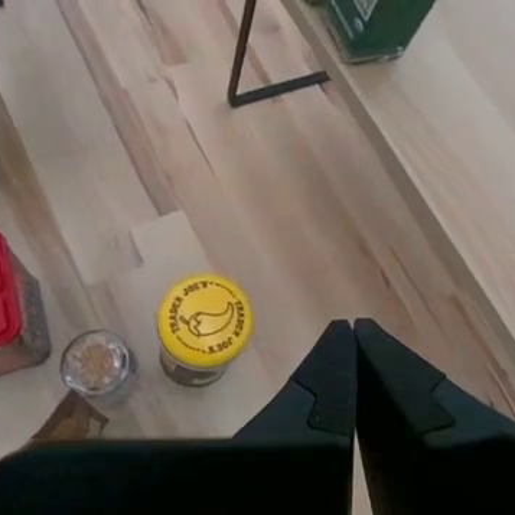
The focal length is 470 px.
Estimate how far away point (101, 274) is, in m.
0.339
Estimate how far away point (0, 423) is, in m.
0.290
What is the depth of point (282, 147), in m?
0.422
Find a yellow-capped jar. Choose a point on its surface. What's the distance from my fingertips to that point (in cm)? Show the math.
Where the fingertips would meet: pixel (354, 341), depth ≈ 10.9 cm
Yellow-capped jar: pixel (205, 312), depth ≈ 24.1 cm
Ahead = object depth - fingertip depth = 24.1 - 10.9 = 13.2 cm
Right of the fingertips ≈ -6.4 cm
Down from the fingertips ≈ 0.8 cm
Straight-line distance = √(ahead² + right² + down²) = √(13.2² + (-6.4)² + 0.8²) = 14.7 cm
